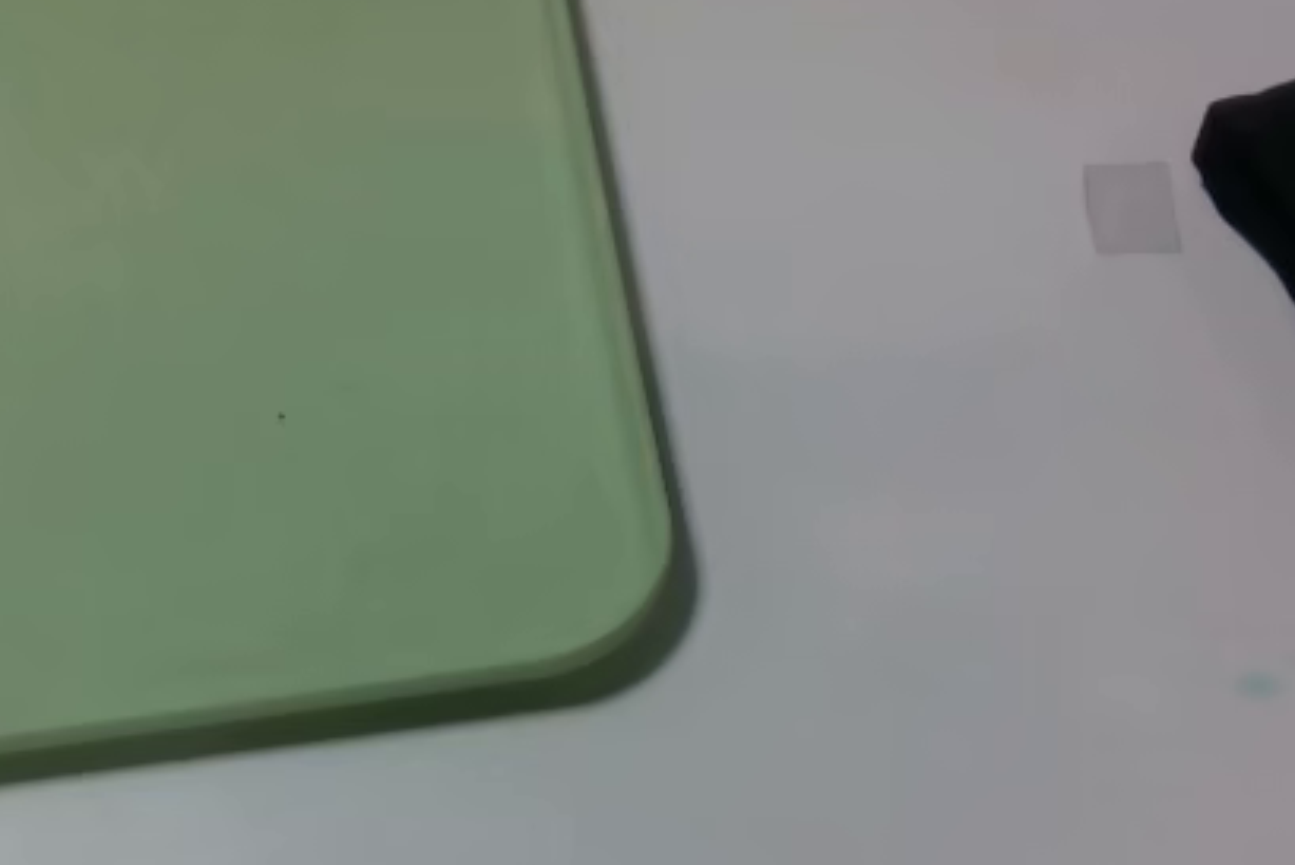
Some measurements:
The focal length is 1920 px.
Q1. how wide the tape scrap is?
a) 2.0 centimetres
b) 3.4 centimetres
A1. a)

